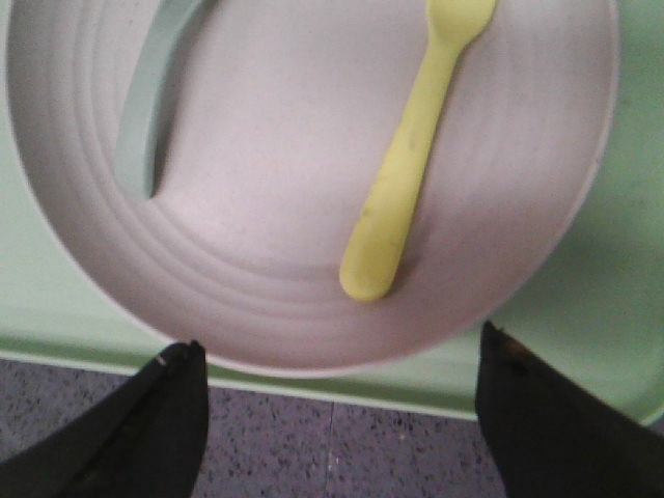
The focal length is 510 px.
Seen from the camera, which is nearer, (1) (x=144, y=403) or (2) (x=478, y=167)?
(1) (x=144, y=403)

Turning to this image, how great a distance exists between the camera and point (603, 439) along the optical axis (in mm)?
72

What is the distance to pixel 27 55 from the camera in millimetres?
200

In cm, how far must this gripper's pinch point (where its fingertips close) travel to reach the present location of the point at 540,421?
4.5

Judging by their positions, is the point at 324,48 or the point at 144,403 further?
the point at 324,48

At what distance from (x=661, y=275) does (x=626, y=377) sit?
0.144ft

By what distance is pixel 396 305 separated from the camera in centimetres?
20.6

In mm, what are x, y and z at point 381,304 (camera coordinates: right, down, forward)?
(21, 28, 208)

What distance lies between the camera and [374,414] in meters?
0.225

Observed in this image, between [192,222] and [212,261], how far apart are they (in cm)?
1.9

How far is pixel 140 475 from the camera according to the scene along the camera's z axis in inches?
3.26

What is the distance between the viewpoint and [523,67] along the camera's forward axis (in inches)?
8.17

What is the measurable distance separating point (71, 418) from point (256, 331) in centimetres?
10.4

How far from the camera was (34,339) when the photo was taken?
0.753ft

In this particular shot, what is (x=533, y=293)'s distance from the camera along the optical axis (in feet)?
0.700

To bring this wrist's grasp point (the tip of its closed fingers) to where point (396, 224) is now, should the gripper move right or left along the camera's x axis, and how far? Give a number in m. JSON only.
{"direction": "right", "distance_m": 0.025}

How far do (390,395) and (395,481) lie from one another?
42mm

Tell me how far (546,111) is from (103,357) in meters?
0.213

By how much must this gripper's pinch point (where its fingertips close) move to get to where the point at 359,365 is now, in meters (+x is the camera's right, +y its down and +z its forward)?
(0.009, 0.017, 0.076)

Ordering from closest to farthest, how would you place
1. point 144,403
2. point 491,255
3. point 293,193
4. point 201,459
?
point 144,403 → point 201,459 → point 491,255 → point 293,193

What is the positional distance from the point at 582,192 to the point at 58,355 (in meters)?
0.225

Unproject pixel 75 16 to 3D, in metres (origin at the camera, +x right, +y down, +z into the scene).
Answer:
(-0.105, -0.091, 0.213)

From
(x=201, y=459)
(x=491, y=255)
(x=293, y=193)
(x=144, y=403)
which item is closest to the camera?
(x=144, y=403)

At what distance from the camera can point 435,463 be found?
22.5cm

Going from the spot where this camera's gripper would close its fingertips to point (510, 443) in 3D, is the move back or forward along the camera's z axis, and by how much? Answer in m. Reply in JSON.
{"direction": "back", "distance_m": 0.019}

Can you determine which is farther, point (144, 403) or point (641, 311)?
point (641, 311)

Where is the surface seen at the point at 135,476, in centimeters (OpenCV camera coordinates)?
(-3.0, 3.8, 8.1)
